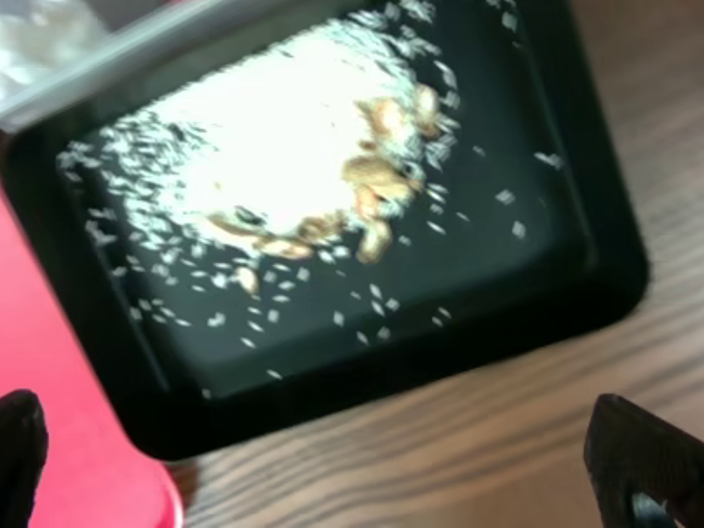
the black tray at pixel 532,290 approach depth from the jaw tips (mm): 180
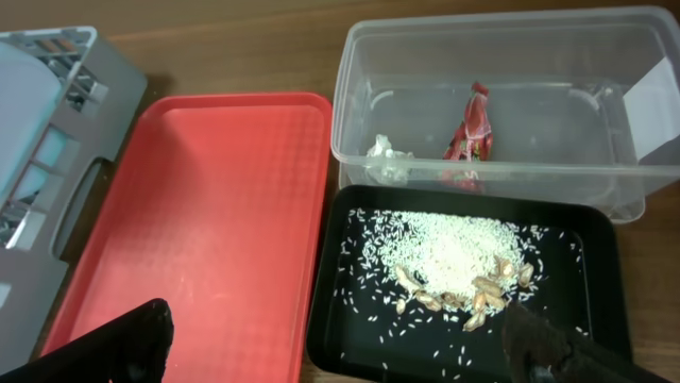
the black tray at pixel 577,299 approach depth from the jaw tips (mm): 185
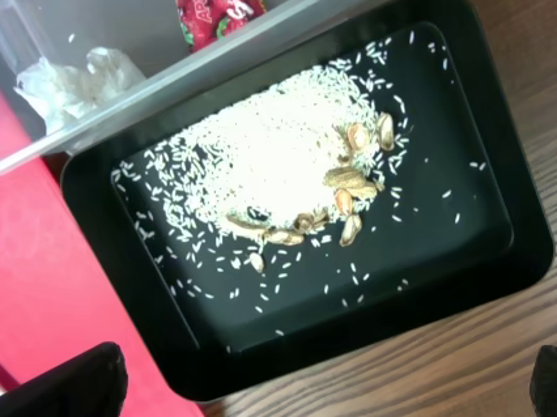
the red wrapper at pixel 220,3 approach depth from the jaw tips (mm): 217
